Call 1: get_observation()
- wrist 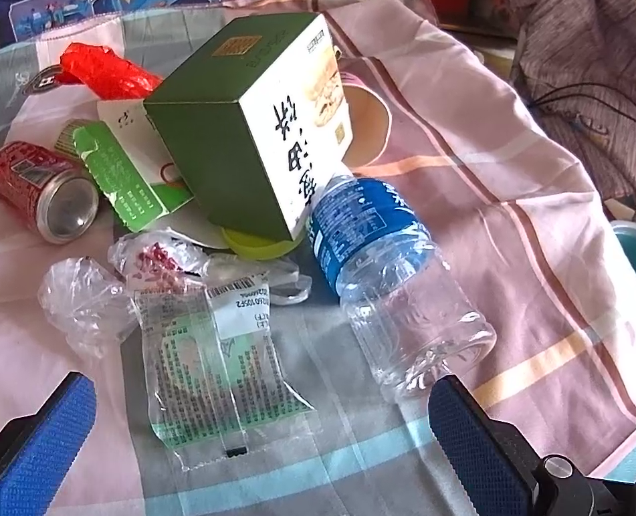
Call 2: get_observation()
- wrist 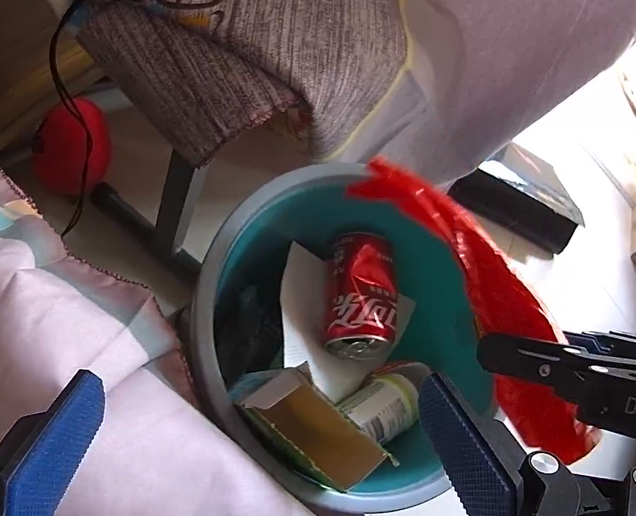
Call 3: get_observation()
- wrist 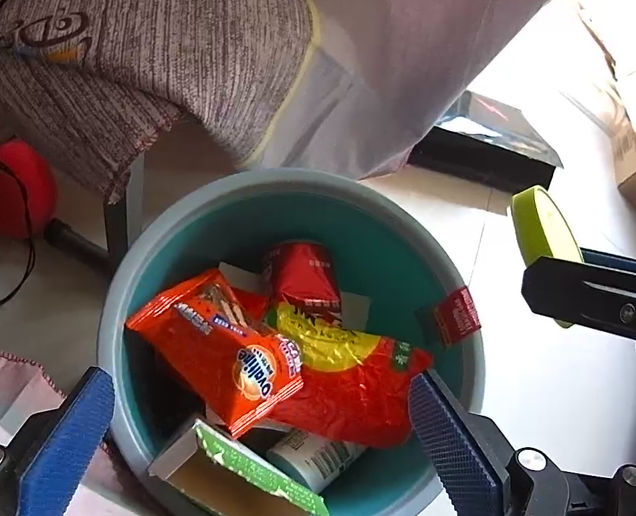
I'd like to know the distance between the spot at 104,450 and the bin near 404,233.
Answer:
Looks like 22.7 centimeters.
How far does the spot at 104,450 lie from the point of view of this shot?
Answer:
Estimated at 16.5 centimeters.
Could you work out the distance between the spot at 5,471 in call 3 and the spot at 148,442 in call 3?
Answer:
Approximately 13.9 centimeters.
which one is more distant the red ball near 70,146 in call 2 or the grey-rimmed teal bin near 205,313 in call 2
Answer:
The red ball is deeper.
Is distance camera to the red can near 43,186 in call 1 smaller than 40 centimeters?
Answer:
Yes.
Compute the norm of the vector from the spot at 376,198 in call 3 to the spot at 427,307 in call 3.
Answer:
I get 8.7 centimeters.
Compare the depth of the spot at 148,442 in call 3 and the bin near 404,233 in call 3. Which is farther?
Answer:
The bin near 404,233 in call 3, it's more distant.
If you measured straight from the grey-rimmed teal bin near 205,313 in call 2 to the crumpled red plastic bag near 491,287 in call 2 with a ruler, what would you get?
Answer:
The distance is about 14.9 centimeters.
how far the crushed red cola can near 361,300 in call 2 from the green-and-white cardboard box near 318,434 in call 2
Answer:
The distance is about 14.4 centimeters.
